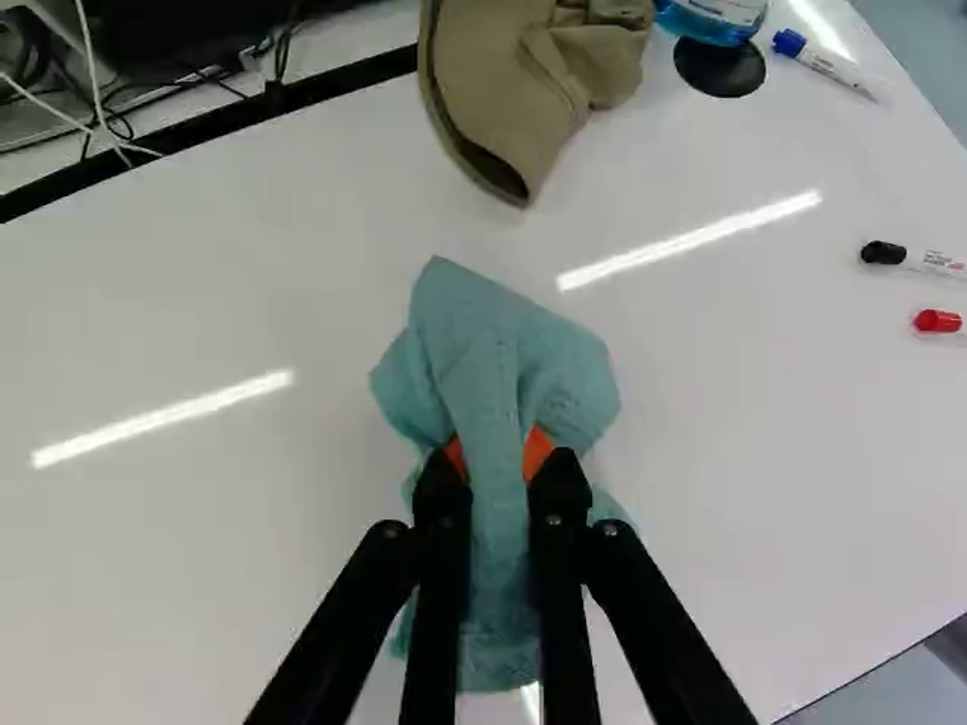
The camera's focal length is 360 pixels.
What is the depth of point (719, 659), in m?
0.242
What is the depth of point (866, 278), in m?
0.296
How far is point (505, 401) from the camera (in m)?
0.121
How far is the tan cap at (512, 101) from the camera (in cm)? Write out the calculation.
Actual span ≈ 17.8 cm
Endpoints: (425, 101), (620, 101)
Span in pixels = 620 − 425 = 195 px
Depth = focal length × actual span / span in pixels = 360 × 17.8 / 195 = 32.9 cm
